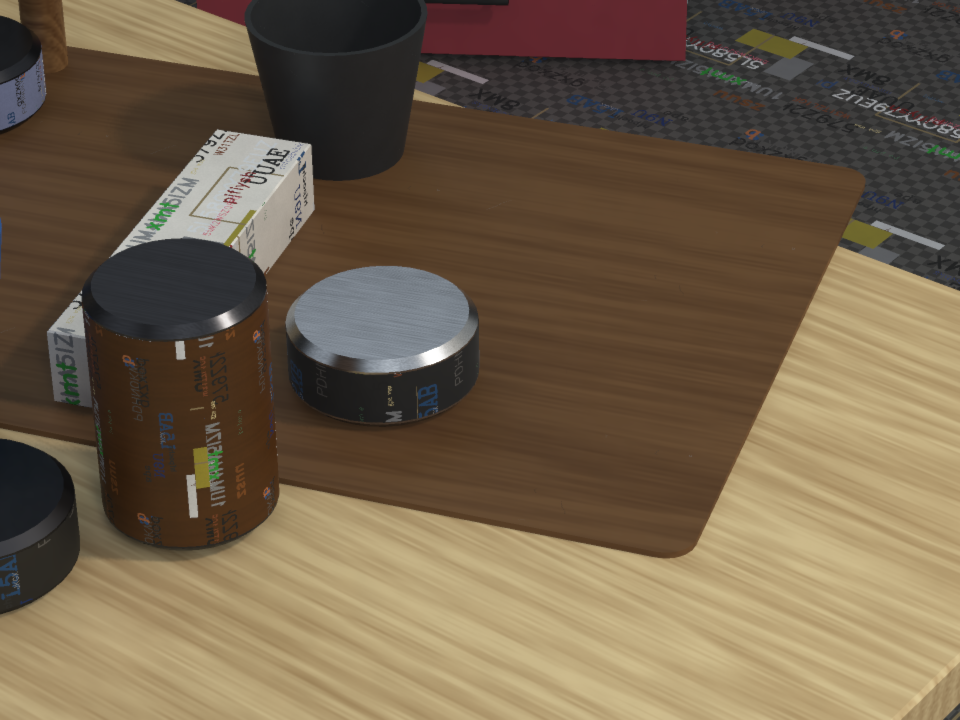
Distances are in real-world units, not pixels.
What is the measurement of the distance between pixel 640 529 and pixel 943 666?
0.14 meters

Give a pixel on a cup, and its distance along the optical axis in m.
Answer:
[339,88], 1.424 m

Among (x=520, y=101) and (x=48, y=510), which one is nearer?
(x=48, y=510)

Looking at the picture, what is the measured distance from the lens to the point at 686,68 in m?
3.08

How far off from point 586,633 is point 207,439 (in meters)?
0.17

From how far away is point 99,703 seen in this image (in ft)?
3.73

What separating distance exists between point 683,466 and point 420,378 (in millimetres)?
119

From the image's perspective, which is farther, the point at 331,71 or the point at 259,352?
the point at 331,71

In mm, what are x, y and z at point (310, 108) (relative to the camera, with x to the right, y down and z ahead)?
(-82, -122, 1435)

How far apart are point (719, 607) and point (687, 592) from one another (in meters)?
0.02

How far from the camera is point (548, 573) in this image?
3.940ft

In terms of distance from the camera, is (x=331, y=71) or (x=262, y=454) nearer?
(x=262, y=454)

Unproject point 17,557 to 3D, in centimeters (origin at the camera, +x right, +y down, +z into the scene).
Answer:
(-18.3, 7.8, 116.8)

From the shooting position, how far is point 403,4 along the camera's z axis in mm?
1472

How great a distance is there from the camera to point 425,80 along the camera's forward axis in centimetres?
306.6

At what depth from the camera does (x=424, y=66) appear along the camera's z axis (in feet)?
10.14

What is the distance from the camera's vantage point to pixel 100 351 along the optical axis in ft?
3.83

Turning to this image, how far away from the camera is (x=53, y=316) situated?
136.3 centimetres
